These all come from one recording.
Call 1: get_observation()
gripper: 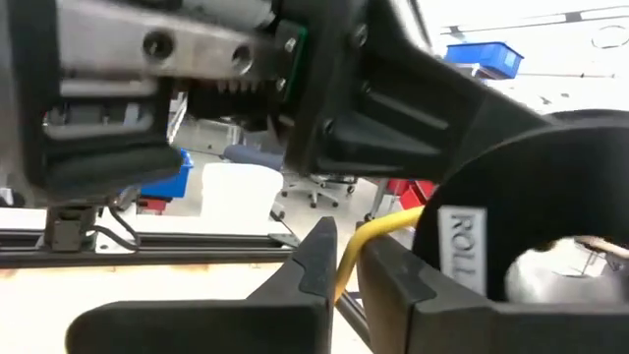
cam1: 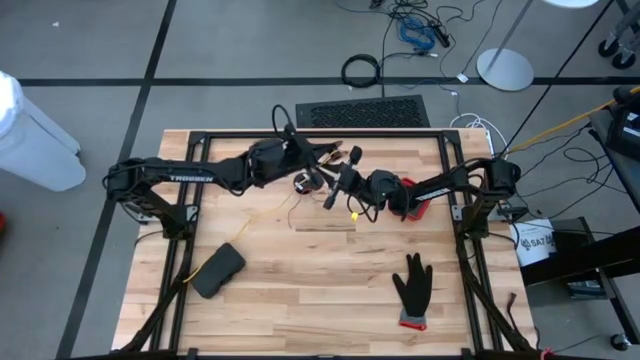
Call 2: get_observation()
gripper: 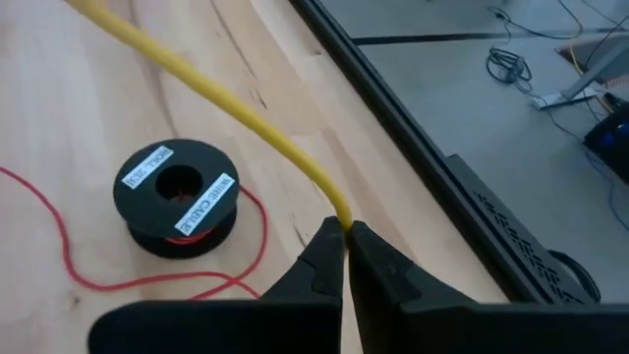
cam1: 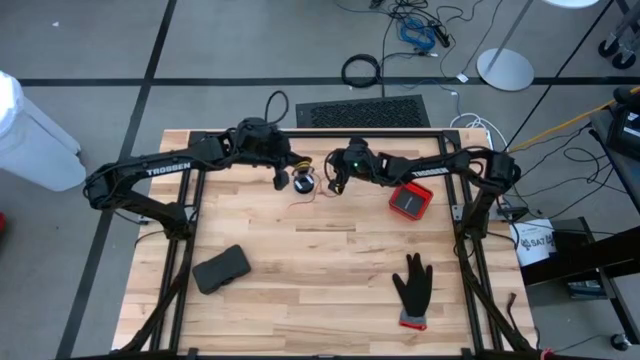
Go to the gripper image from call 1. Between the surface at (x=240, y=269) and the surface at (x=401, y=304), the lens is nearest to the surface at (x=401, y=304).
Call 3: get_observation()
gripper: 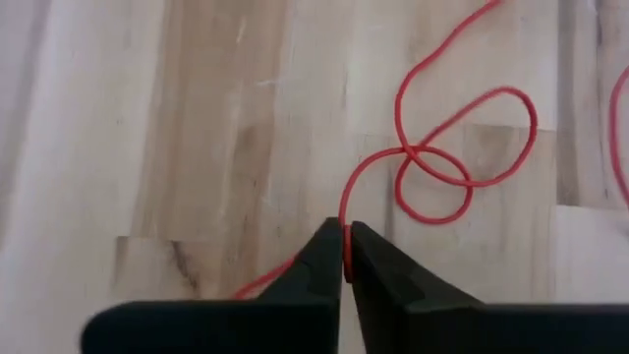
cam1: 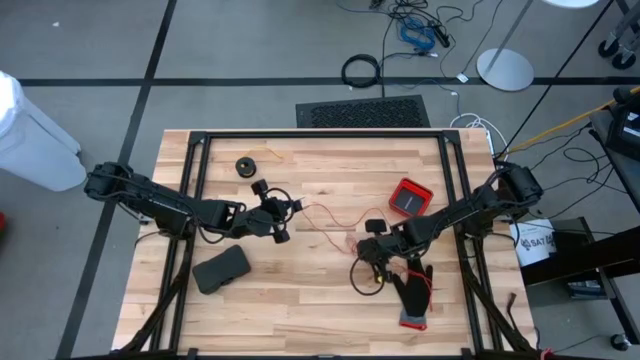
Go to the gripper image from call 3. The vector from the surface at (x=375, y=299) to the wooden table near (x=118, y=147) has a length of 0.12 m.
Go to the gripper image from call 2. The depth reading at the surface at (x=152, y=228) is 0.16 m.
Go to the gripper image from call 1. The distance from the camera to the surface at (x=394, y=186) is 3.34 m.
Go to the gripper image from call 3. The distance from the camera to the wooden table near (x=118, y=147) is 0.13 m.
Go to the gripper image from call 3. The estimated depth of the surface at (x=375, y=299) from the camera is 0.07 m.
